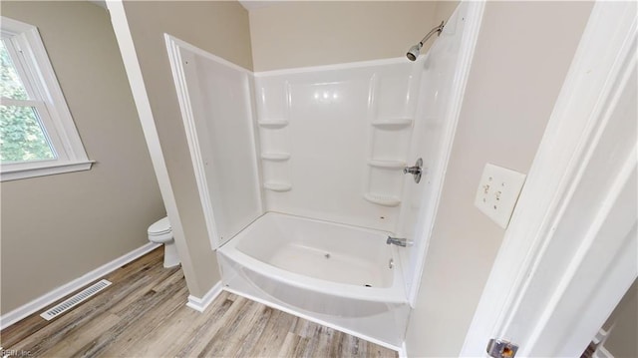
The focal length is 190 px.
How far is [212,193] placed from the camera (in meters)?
1.36

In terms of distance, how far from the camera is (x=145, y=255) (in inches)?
73.4

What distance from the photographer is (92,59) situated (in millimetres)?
1472

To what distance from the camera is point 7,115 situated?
1.21 m

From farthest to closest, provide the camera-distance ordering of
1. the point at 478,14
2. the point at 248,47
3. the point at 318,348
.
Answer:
the point at 248,47, the point at 318,348, the point at 478,14

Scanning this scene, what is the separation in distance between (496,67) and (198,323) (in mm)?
1922

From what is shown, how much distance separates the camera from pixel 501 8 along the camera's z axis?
48 cm

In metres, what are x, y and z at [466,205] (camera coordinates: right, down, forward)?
(0.44, 0.08, 0.57)

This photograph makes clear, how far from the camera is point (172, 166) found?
1086 mm

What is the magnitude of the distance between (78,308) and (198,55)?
197 cm

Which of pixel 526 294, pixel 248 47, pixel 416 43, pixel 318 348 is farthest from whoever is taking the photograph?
pixel 248 47

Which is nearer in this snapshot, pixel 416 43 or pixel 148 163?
pixel 416 43

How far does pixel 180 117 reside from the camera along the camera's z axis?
3.65 ft

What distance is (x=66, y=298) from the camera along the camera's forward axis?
1.43 m

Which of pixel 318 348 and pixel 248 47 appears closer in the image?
pixel 318 348

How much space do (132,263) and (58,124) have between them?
126 centimetres

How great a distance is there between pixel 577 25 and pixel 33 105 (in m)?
2.55

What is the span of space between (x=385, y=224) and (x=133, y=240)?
2.40 metres

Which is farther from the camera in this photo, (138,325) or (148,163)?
(148,163)

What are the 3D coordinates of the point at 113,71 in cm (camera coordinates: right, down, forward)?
(-173, -90, 158)

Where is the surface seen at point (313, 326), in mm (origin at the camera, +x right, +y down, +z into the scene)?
(-36, 969, 1237)

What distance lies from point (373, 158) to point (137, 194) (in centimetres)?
224

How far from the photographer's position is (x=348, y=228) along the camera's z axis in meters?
1.76
